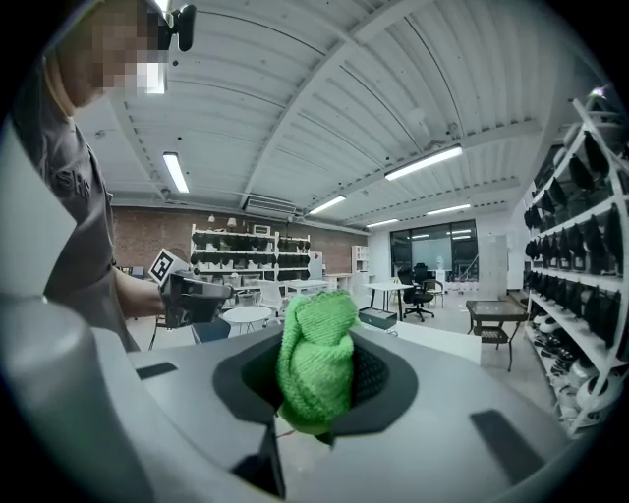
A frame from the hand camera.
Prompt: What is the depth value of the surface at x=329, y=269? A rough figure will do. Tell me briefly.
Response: The surface at x=329, y=269 sits about 5.5 metres away.

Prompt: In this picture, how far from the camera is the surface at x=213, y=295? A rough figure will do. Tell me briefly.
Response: That's 0.2 metres.

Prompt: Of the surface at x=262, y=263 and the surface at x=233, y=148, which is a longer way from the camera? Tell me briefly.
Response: The surface at x=262, y=263 lies farther out.

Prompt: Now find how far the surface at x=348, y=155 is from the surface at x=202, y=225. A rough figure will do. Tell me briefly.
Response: Estimated: 3.6 metres.

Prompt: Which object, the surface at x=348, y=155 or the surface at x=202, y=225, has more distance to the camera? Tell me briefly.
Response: The surface at x=202, y=225 is deeper.

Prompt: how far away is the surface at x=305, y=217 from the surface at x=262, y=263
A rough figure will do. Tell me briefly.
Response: Approximately 2.1 metres.

